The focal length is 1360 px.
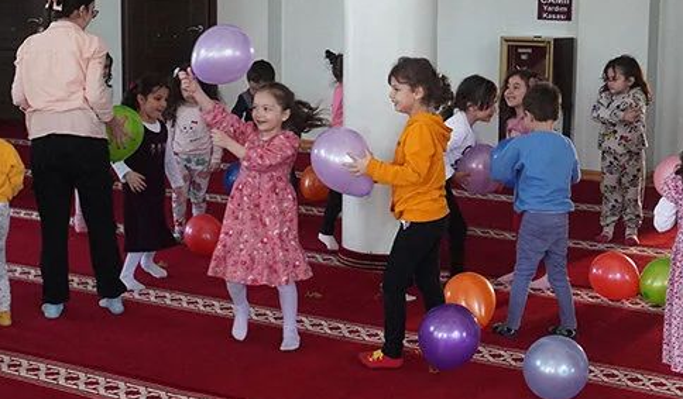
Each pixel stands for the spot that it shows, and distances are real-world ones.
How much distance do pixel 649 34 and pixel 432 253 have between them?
6.06 m

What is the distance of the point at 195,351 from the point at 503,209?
431cm

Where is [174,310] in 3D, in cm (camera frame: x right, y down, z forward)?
(-88, 59, 717)

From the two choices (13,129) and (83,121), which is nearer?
(83,121)

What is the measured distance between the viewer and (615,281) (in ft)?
23.6

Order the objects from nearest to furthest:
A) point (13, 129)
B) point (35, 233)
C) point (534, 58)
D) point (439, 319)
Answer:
point (439, 319), point (35, 233), point (534, 58), point (13, 129)

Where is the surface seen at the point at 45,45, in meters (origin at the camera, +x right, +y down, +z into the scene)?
(-1.45, -0.75, 6.69)

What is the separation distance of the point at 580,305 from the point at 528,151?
1254mm

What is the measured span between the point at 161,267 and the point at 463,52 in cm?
542

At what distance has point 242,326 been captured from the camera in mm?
6615

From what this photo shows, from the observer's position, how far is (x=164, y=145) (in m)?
7.71

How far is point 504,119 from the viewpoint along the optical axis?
39.2 ft

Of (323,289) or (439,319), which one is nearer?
(439,319)

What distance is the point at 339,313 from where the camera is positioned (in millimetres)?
7177

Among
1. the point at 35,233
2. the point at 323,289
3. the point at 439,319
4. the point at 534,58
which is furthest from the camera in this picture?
the point at 534,58

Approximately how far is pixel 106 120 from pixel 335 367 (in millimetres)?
1762

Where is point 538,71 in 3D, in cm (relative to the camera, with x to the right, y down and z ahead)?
(170, -111, 1184)

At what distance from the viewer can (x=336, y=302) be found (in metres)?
7.42

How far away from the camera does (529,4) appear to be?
1231 cm

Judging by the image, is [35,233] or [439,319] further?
[35,233]

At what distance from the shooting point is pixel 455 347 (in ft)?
19.3

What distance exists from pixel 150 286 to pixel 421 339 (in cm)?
224

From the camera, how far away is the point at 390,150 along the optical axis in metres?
7.96
